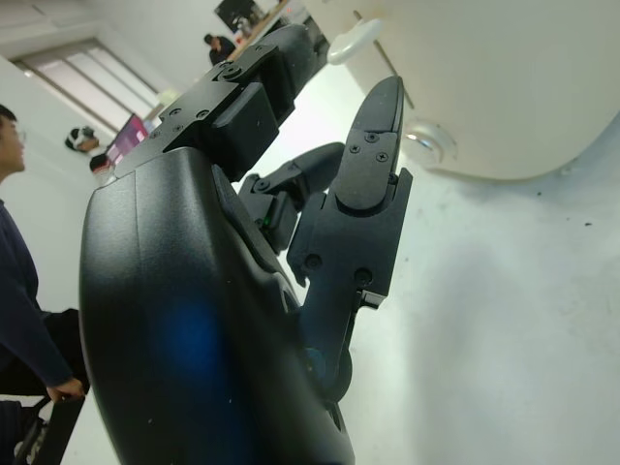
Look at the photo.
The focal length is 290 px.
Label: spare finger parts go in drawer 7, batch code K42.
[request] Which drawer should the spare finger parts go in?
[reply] The spare finger parts should go in drawer 7.
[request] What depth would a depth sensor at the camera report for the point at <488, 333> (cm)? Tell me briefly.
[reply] Around 14 centimetres.
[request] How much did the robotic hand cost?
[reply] I can't tell what it cost from a photo.
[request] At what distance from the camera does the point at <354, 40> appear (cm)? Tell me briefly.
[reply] Around 14 centimetres.
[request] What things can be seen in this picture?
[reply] There is a black robotic hand with jointed fingers, a large smooth off-white object, a pale surface, some people in the background and a window.
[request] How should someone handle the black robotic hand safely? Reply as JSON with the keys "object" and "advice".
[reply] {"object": "black robotic hand", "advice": "Power it off before touching it, support it by its solid body, and don't force the finger joints."}
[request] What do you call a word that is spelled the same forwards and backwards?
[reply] It is called a palindrome, such as "level".
